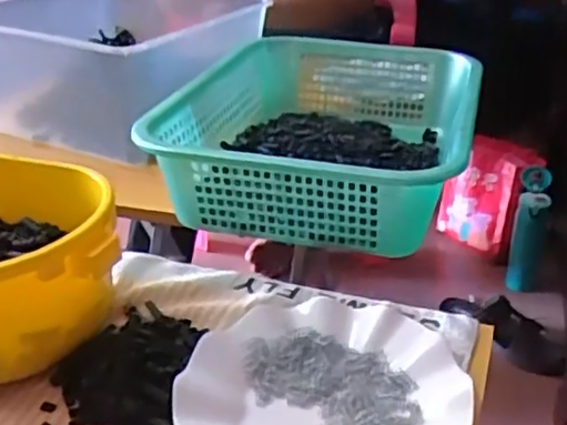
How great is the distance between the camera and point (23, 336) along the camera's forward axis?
467 mm

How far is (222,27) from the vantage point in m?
0.862

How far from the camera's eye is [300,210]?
2.044 ft

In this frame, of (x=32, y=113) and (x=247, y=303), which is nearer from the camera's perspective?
(x=247, y=303)

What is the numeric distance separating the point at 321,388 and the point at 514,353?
876 millimetres

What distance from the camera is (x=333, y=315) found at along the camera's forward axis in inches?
20.61

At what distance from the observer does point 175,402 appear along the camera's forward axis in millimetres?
444

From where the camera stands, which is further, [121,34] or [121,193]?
[121,34]

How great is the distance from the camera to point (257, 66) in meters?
0.881

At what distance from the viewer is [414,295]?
1.471m

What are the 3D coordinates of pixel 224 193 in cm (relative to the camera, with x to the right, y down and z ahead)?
(-5.1, -1.7, 63.3)

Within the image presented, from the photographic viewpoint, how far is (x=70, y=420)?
457mm

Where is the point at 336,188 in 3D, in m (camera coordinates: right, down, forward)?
(0.045, -0.020, 0.594)

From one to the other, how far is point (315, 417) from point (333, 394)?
0.021 m

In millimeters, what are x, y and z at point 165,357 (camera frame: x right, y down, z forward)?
(-78, 97, 480)

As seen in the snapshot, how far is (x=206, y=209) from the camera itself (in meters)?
0.648

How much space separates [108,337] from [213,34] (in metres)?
0.467

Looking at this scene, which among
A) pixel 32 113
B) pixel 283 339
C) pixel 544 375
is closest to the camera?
pixel 283 339

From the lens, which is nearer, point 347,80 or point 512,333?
point 347,80

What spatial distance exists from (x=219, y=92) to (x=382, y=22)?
79.2cm

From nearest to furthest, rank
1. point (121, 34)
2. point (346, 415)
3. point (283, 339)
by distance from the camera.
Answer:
point (346, 415) < point (283, 339) < point (121, 34)

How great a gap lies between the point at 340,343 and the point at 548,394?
87.0cm

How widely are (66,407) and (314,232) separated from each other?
0.854ft
